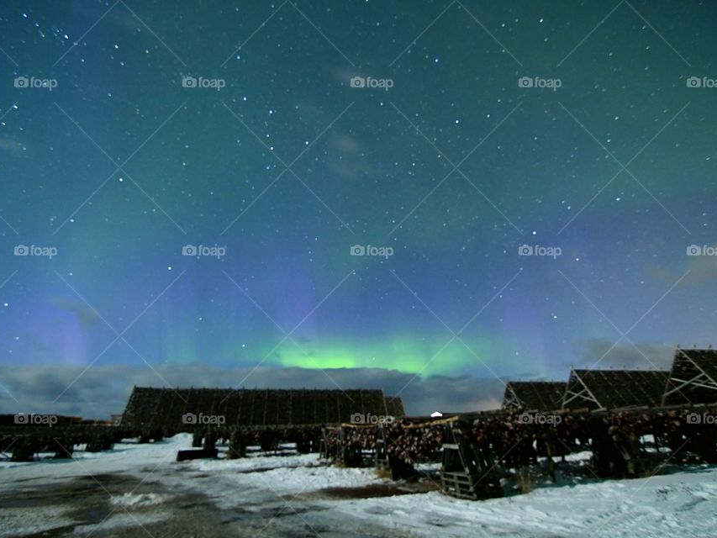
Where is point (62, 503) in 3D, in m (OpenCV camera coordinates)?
(-9.50, 7.56, 11.63)

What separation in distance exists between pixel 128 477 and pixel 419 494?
14202mm

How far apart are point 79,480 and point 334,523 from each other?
1505 cm

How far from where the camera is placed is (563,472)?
548 inches

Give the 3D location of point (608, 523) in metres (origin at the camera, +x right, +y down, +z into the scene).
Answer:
(5.24, 5.37, 7.74)

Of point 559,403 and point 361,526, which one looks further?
point 559,403

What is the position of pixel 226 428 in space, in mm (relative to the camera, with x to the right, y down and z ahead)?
(-14059, 17028, 38731)

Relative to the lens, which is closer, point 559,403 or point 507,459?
point 507,459

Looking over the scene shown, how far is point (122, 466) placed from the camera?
22.0 metres

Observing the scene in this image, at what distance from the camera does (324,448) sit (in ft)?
88.8

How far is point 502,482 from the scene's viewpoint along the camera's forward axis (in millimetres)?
13268

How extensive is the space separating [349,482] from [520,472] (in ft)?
23.5

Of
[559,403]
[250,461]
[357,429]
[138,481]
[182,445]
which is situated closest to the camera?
[138,481]

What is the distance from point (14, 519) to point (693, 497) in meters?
17.3

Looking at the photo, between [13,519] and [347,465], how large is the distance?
49.5 ft

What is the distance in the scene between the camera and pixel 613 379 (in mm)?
28752

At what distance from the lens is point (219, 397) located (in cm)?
4729

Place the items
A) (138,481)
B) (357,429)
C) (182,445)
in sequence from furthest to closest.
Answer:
(182,445) > (357,429) > (138,481)

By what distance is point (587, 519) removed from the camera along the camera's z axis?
8.16m

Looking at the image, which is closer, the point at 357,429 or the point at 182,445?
the point at 357,429

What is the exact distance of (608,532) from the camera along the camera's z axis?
282 inches

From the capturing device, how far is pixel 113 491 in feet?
45.3

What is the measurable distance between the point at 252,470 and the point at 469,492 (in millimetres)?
14692
